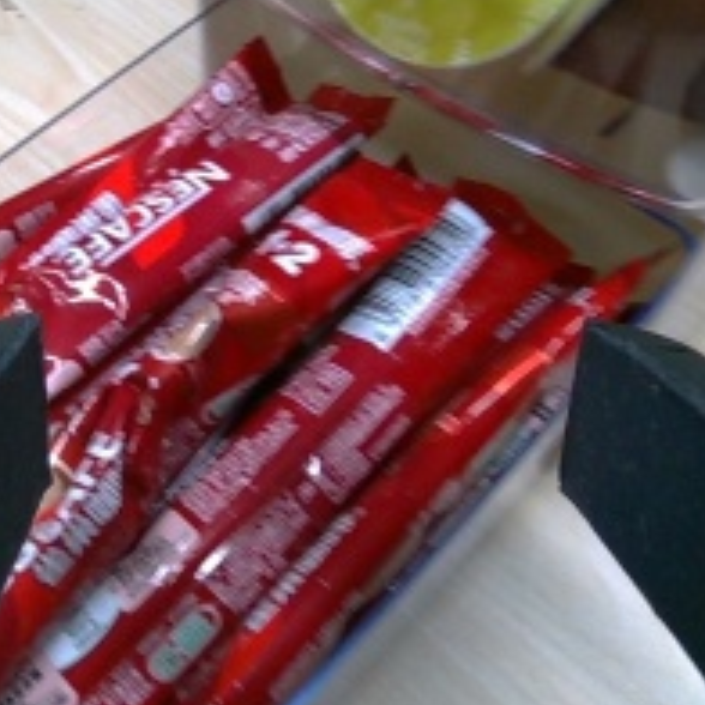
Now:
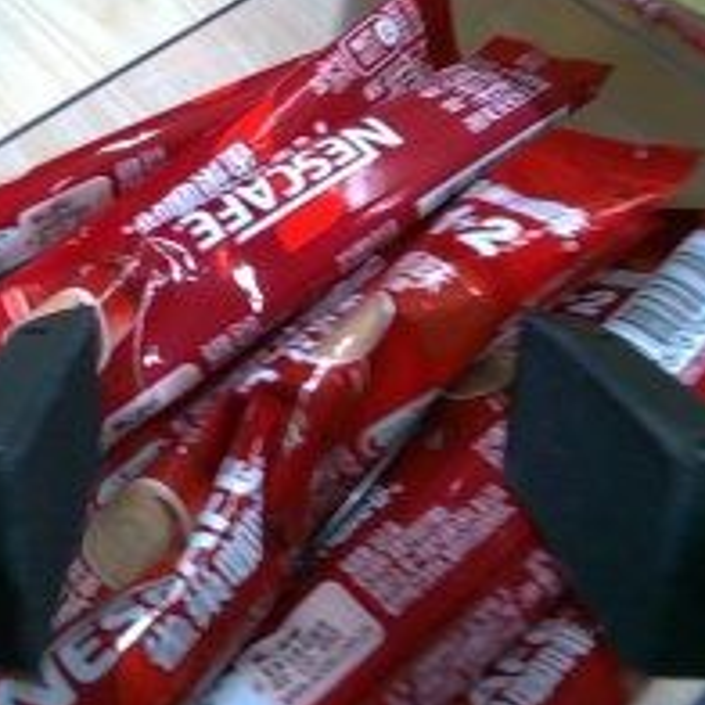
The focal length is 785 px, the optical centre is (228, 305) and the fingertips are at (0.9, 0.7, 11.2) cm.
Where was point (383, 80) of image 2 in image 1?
[223, 130]
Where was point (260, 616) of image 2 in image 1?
[122, 544]
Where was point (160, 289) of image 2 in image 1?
[43, 308]
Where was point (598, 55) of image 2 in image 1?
[384, 92]
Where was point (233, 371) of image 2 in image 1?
[111, 365]
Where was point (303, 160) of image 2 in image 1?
[153, 199]
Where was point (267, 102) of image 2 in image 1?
[130, 158]
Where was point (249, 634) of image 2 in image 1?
[113, 556]
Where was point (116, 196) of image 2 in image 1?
[18, 242]
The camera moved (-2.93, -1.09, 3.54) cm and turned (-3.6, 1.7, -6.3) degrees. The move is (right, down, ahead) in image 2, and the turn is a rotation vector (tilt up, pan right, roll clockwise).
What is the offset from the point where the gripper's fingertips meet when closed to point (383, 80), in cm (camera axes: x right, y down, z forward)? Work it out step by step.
Same point in image 1: (223, 130)
Lens distortion: small
With the camera's turn undone = (223, 130) rotated by (3.6, -1.7, 6.3) degrees = (222, 77)
Shift in x = 222 − 383 = -161 px
Pixels from centre = 222 − 228 = -6 px
Depth = (focal length × move right − pixels from centre × move ahead) ÷ shift = (785 × (-2.93) − (-6) × 3.54) ÷ (-161) = (-2300.05 − (-21.24)) ÷ (-161) = -2278.81 ÷ (-161) = 14.2 cm
Right of the camera = (x − centre x) × depth ÷ focal length = (383 − 228) × 14.2 ÷ 785 = 2.8 cm
Down from the camera = (y − centre y) × depth ÷ focal length = (80 − 305) × 14.2 ÷ 785 = -4.1 cm
From the fingertips = (right, down, depth) − fingertips = (2.8, -4.1, 14.2) − (0.9, 0.7, 11.2) = (1.9, -4.8, 3.0) cm
Between the fingers? no
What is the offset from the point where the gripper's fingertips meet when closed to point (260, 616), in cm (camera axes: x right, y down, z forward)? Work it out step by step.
Same point in image 1: (122, 544)
Lens distortion: small
With the camera's turn undone = (122, 544) rotated by (3.6, -1.7, 6.3) degrees = (78, 478)
Shift in x = 78 − 260 = -182 px
Pixels from centre = 78 − 228 = -150 px
Depth = (focal length × move right − pixels from centre × move ahead) ÷ shift = (785 × (-2.93) − (-150) × 3.54) ÷ (-182) = (-2300.05 − (-531)) ÷ (-182) = -1769.05 ÷ (-182) = 9.7 cm
Right of the camera = (x − centre x) × depth ÷ focal length = (260 − 228) × 9.7 ÷ 785 = 0.4 cm
Down from the camera = (y − centre y) × depth ÷ focal length = (616 − 305) × 9.7 ÷ 785 = 3.8 cm
From the fingertips = (right, down, depth) − fingertips = (0.4, 3.8, 9.7) − (0.9, 0.7, 11.2) = (-0.5, 3.1, -1.5) cm
Between the fingers? no
